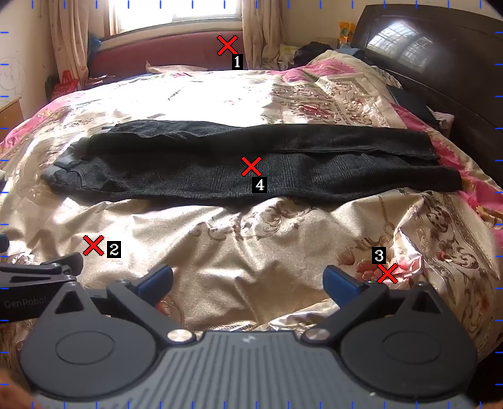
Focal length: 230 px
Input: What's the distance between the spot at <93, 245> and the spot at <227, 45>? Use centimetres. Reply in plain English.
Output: About 219.5 cm.
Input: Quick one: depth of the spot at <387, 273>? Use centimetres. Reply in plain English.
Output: Close to 22.8 cm.
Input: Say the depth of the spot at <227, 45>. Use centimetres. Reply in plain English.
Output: 175.8 cm.
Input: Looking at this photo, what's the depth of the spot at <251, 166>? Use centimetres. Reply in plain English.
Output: The depth is 37.3 cm.
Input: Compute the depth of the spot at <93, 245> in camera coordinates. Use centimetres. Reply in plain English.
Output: It's 22.4 cm away.
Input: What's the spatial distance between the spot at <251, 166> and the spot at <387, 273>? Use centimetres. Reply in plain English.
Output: Somewhere around 25.5 cm.
